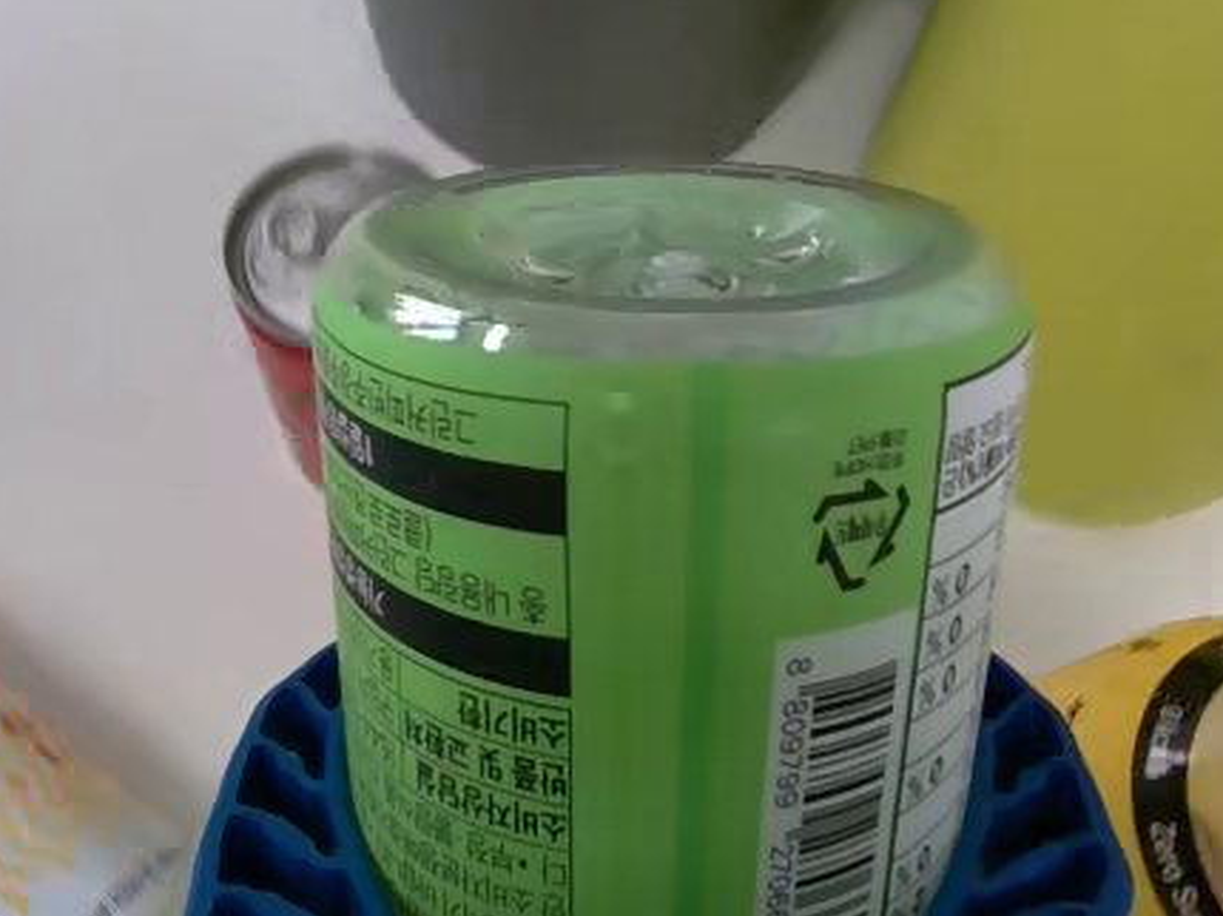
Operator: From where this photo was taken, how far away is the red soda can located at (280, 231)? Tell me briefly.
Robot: Roughly 24 cm from the viewpoint.
